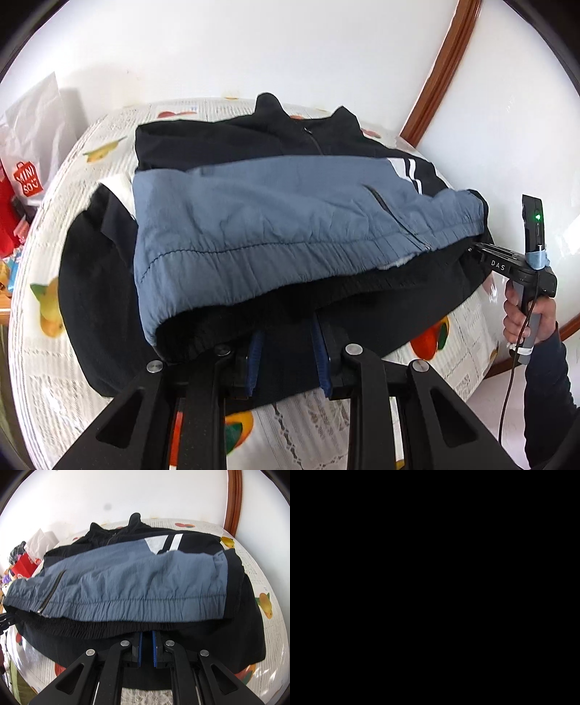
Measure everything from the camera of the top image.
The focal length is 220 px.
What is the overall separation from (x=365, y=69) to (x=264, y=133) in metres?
0.441

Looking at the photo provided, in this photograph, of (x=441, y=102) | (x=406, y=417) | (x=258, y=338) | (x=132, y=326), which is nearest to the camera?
(x=406, y=417)

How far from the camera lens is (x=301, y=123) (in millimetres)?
409

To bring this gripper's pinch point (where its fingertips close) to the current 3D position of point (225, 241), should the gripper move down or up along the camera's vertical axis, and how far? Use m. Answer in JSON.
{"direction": "up", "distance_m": 0.038}

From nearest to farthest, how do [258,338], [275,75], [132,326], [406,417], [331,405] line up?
[406,417] → [258,338] → [132,326] → [331,405] → [275,75]

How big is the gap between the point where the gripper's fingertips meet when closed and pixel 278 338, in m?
0.038

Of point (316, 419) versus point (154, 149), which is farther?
point (154, 149)

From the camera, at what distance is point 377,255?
145 mm

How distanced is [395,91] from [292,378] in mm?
802

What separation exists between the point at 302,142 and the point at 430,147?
60.5cm

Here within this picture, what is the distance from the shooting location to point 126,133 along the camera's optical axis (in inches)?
11.04

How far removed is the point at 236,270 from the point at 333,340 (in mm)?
50

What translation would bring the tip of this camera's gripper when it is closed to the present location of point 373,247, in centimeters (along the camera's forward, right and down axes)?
(1.6, 6.0, -3.6)

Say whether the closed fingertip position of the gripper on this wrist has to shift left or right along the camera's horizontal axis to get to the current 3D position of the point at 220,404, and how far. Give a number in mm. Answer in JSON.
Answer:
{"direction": "left", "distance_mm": 19}

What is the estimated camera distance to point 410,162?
1.211 feet

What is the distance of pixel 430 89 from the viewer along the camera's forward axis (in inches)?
19.63

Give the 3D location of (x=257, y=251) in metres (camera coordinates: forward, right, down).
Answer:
(0.107, -0.014, 0.001)

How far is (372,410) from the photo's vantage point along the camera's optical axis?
0.152 feet

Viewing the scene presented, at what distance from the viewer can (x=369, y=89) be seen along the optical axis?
51.3 cm

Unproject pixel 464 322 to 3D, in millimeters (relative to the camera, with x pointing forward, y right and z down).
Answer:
(219, 240, 99)

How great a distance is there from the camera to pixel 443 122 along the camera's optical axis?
542mm

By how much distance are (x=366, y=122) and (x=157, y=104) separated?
0.616 metres

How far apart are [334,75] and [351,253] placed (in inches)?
22.82

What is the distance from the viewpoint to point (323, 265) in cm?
12.4

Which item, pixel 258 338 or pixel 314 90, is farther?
pixel 314 90

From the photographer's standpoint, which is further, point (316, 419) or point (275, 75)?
point (275, 75)

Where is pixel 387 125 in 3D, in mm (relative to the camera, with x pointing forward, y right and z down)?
(639, 352, -436)
